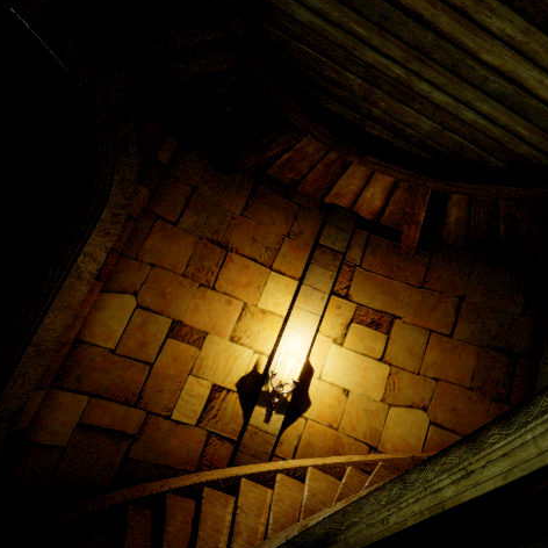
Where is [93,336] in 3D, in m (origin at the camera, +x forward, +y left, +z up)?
(5.16, 2.35, -0.79)

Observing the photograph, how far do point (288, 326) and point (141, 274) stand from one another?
2.31 metres

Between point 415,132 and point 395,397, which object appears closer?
point 415,132

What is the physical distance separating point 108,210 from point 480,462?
4.67 metres

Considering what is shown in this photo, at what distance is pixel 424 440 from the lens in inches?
210

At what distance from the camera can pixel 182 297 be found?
569 cm

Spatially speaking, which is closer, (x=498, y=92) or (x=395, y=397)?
(x=498, y=92)

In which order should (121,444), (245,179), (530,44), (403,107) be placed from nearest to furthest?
1. (530,44)
2. (403,107)
3. (121,444)
4. (245,179)

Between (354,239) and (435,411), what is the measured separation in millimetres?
2883

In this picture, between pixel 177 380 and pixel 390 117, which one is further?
pixel 177 380

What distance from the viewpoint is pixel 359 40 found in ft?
8.35

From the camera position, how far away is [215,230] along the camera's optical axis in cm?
587

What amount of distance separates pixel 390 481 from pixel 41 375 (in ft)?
13.3

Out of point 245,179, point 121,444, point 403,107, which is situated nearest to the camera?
point 403,107

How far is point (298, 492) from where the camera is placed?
489 cm

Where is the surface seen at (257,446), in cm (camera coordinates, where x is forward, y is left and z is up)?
(566, 22, -248)

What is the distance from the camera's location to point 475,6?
6.51 ft

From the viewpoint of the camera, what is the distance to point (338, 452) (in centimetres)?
567

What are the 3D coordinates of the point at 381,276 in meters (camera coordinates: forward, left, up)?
(6.12, -1.81, -0.03)

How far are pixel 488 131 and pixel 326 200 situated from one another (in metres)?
3.49

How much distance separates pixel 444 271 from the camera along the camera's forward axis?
5.88m

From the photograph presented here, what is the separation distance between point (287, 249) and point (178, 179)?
80.1 inches

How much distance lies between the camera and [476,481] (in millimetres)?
2847
